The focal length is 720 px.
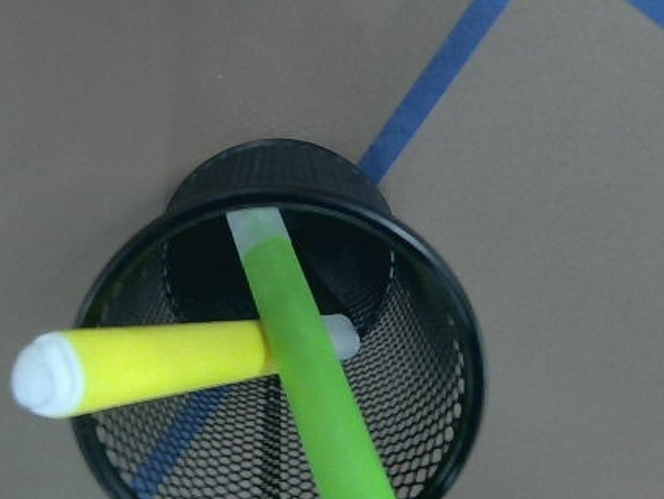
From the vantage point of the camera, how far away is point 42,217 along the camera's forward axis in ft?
0.776

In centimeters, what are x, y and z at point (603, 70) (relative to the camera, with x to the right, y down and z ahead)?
(8.8, -5.8, 23.7)

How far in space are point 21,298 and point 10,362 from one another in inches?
0.97

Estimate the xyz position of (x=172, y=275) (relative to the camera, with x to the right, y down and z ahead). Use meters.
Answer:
(-0.054, 0.009, 0.243)

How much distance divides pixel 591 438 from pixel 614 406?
0.015 m

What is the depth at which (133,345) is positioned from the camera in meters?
0.144

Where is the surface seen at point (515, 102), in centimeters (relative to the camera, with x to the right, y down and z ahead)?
(6.0, -4.8, 23.8)

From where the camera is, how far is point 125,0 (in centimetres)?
21.9

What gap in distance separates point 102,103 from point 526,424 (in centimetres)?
18.8

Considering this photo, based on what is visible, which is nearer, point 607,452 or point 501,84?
point 501,84

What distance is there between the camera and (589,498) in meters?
0.282

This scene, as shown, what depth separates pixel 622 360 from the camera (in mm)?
267

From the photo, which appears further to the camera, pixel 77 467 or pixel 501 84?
pixel 77 467

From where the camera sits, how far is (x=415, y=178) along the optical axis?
0.242 m

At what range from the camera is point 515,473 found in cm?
27.7

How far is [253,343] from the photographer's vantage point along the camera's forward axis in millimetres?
185

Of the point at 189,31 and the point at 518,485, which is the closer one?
the point at 189,31

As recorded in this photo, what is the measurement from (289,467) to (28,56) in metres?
0.149

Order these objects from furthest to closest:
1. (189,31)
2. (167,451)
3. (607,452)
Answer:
(607,452), (189,31), (167,451)

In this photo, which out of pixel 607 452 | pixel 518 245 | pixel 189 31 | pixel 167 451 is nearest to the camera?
pixel 167 451

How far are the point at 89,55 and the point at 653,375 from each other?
0.226 metres

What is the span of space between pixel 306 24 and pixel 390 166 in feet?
0.177

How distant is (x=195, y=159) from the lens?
0.235m
